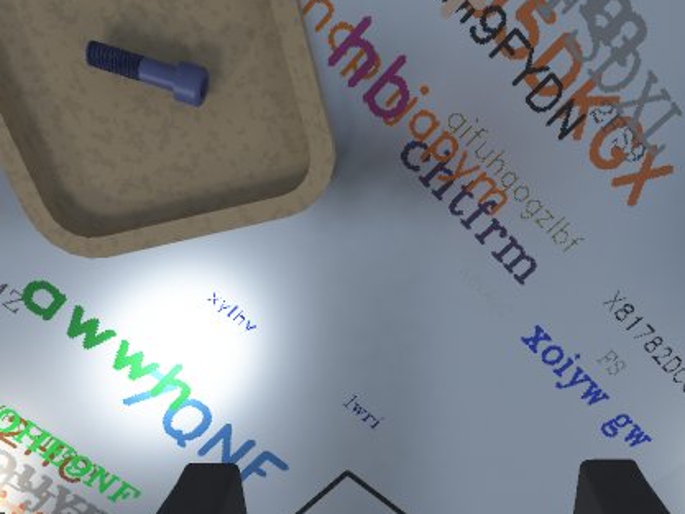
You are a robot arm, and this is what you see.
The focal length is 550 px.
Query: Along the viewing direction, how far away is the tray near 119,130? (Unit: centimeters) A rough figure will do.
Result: Depth: 20 centimeters.
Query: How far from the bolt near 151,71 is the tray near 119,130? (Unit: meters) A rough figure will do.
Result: Approximately 0.03 meters.
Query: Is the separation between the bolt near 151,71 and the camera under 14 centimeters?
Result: No
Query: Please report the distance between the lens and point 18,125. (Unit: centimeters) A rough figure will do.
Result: Somewhere near 20 centimeters.
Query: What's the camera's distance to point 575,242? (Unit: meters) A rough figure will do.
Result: It's 0.20 meters away.
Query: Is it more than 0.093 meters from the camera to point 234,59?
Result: Yes
